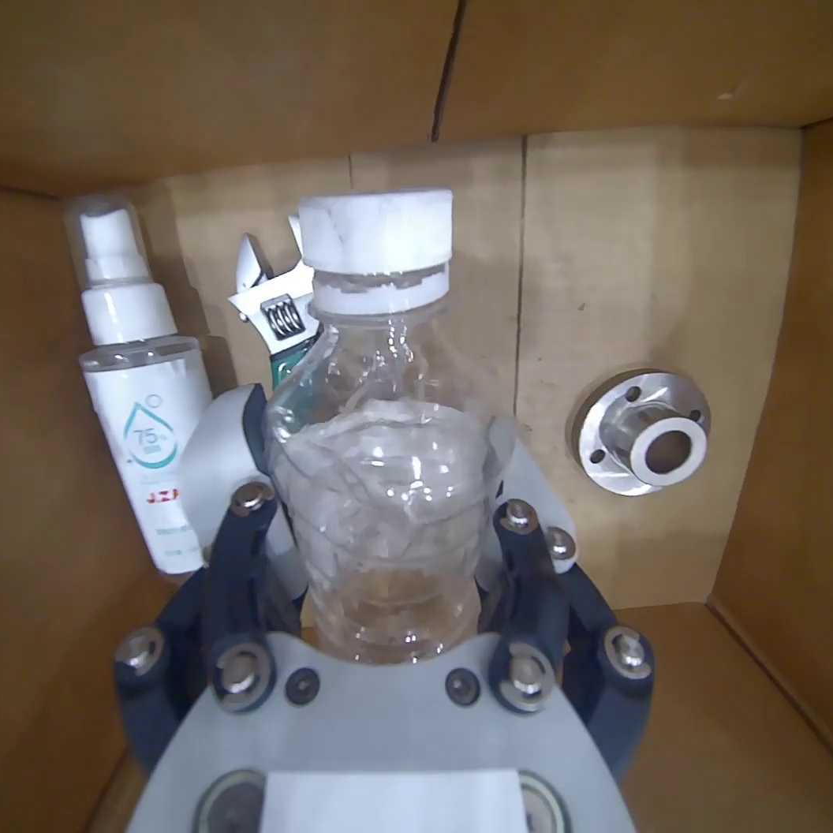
[request] Suppose the picture is shown in a mirror. Does the spray bottle at (146, 380) then appear on the right?
[reply] yes
[request] Pulling a string tight with the white cap at (395, 233) as the anchor and the spray bottle at (146, 380) as the far end, which way does it stretch in the image, left or right?
[reply] left
[request] Would the camera flash's light be weaker by the time it reached the white cap at (395, 233) than at the spray bottle at (146, 380)?
[reply] no
